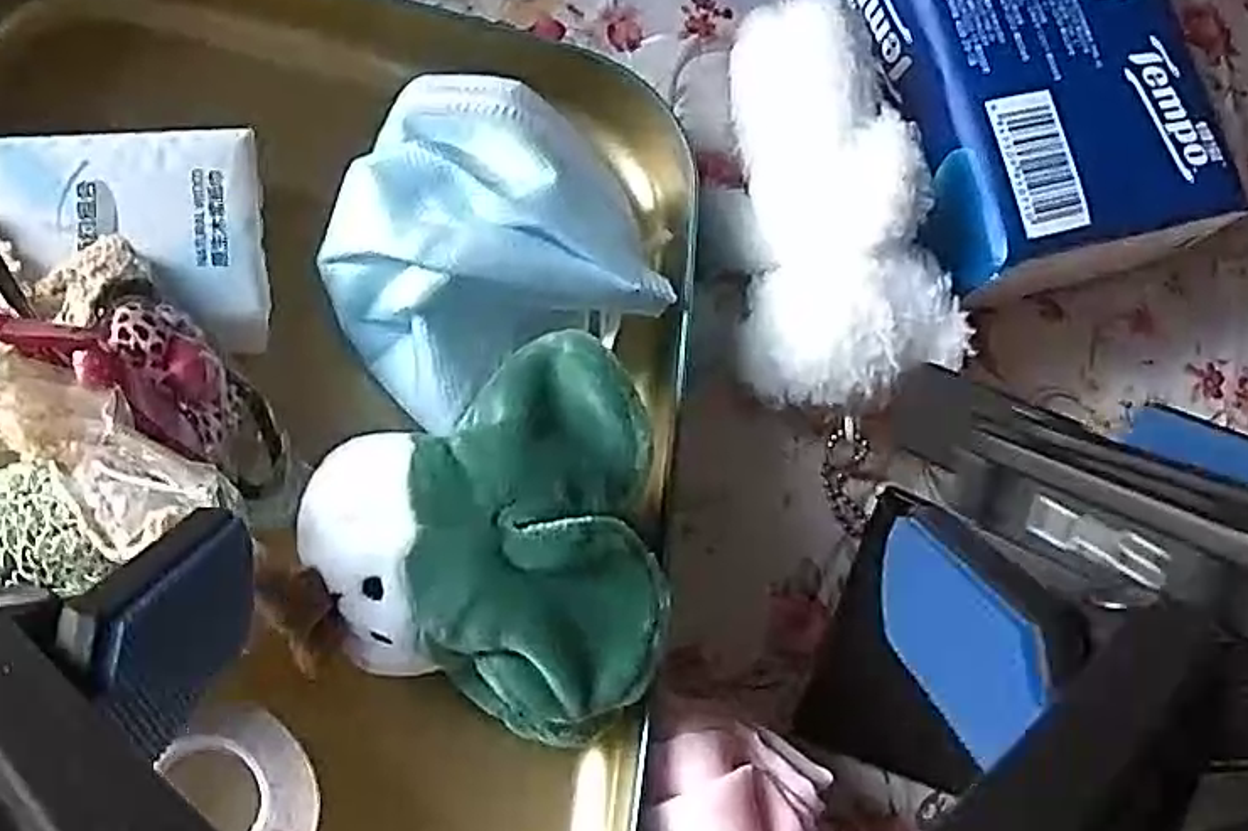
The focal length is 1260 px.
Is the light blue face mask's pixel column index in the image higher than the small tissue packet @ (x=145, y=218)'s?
yes
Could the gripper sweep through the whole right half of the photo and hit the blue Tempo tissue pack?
yes
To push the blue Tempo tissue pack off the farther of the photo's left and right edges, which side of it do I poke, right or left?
right
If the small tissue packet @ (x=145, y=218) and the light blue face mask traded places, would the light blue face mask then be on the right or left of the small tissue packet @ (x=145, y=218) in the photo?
left
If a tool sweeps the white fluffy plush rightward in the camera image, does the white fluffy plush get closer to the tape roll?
no
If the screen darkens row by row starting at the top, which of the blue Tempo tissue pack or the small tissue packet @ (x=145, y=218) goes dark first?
the blue Tempo tissue pack
